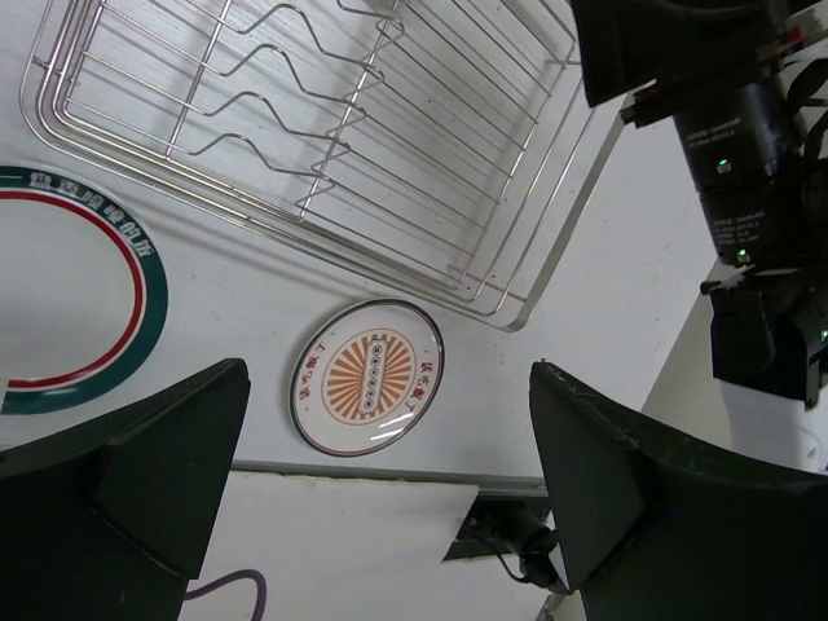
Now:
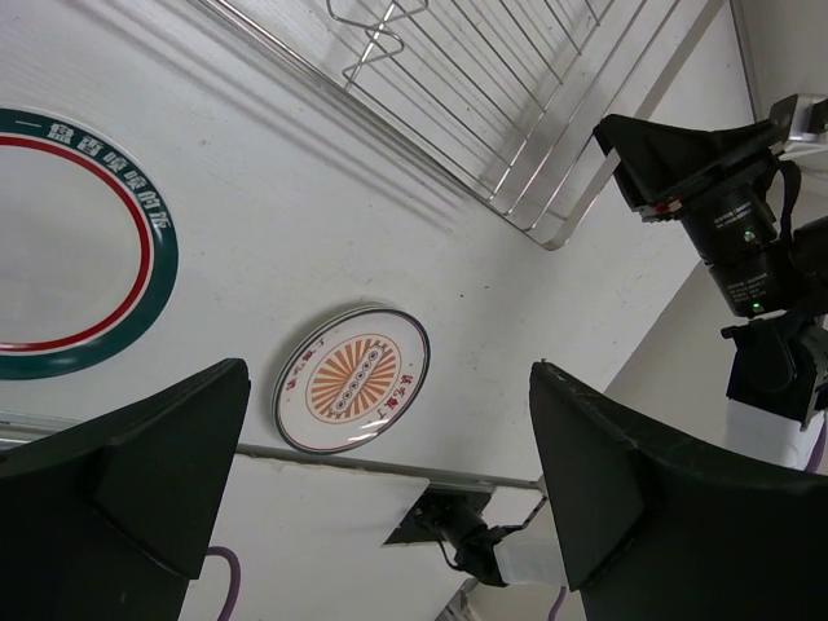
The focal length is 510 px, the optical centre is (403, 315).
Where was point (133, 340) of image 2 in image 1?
[142, 365]
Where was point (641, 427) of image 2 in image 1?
on the gripper
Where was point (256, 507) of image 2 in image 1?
[298, 521]
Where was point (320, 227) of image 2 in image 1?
[300, 232]
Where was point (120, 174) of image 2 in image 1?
[100, 210]
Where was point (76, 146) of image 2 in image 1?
[56, 191]
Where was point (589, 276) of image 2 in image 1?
[601, 243]
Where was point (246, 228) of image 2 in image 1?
[227, 244]
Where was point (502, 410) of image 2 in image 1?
hidden
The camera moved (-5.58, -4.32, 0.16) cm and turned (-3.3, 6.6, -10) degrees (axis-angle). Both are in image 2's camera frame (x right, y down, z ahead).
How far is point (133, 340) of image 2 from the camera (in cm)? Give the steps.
Same point in image 1: (142, 365)
Lens distortion: small
Corrected for the turn = (142, 365) rotated by (3.3, -6.6, 10) degrees = (61, 284)
Disparity in x = 61 - 133 = -72 px
Pixels from centre = 61 - 403 = -342 px
Depth = (focal length × move right - pixels from centre × move ahead) / disparity = (510 × (-5.58) - (-342) × 0.16) / (-72) = (-2845.8 - (-54.72)) / (-72) = -2791.08 / (-72) = 38.8 cm
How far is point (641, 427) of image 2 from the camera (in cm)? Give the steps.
Same point in image 1: it moves with the camera, so can't triangulate
Depth by eye ≈ 9.3 cm
